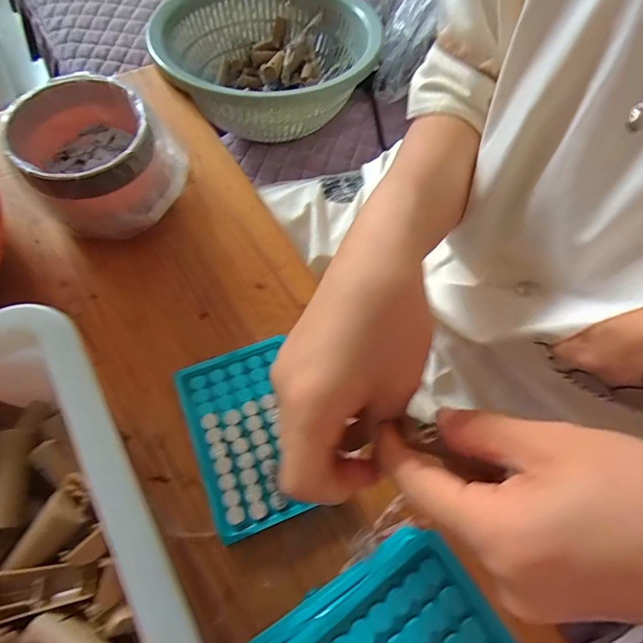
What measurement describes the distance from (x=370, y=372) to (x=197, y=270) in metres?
0.265

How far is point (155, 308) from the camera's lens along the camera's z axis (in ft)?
1.210

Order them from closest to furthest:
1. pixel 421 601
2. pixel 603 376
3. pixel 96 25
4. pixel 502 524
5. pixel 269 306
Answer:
pixel 502 524, pixel 603 376, pixel 421 601, pixel 269 306, pixel 96 25

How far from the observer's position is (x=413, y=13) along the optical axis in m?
0.532

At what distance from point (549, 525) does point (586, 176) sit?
0.498ft

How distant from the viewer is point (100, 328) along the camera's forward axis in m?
0.358

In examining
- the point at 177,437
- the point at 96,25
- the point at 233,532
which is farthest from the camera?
the point at 96,25

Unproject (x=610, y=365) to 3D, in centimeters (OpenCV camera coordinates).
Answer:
(12.5, 1.9, 18.5)

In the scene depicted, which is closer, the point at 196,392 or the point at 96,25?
the point at 196,392

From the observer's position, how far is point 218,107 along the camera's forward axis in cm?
47.9

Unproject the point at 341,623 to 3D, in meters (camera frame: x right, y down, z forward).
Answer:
(0.009, 0.150, 0.211)

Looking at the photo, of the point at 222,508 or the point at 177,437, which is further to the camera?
the point at 177,437

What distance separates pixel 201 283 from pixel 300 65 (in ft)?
1.317

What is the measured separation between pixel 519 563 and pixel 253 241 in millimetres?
338

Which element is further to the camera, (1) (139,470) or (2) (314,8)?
(2) (314,8)

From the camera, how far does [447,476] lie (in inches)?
6.25

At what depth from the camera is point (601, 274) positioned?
21.3 cm

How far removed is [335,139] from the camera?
57.3 centimetres

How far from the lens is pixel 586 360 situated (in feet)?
0.645

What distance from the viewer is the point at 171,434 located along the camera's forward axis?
1.067 feet

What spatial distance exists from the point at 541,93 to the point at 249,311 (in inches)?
10.38

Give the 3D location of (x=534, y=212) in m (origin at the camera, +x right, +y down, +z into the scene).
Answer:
(0.113, -0.058, 0.225)

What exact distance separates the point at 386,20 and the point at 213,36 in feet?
0.815
